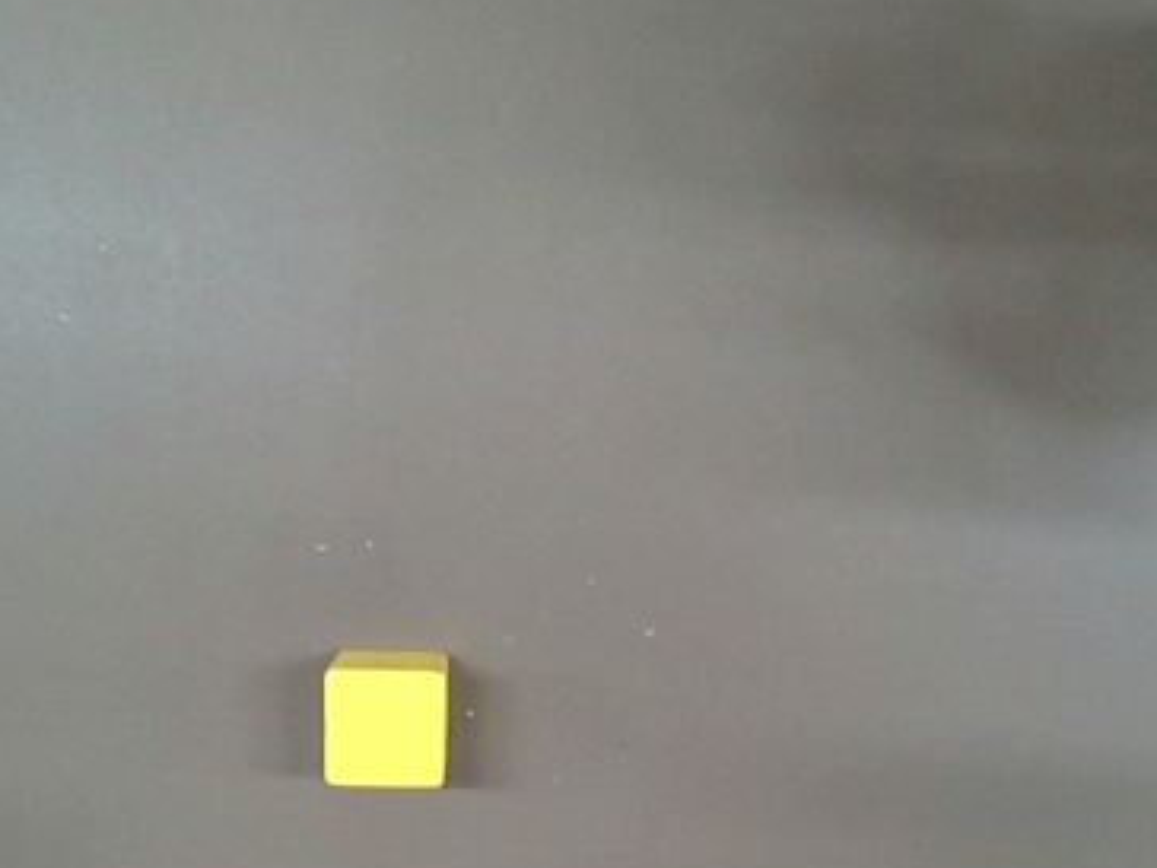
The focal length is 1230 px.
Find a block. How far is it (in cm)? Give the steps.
Position in the image: (386, 720)
Endpoints: (322, 720), (449, 720)
Span in the image = 449 - 322 = 127 px
True span ≈ 5.2 cm
Distance = focal length * true span / span in the image = 1230 * 5.2 / 127 = 50.4 cm
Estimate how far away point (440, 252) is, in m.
0.530
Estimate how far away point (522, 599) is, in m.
0.552
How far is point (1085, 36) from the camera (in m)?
0.514
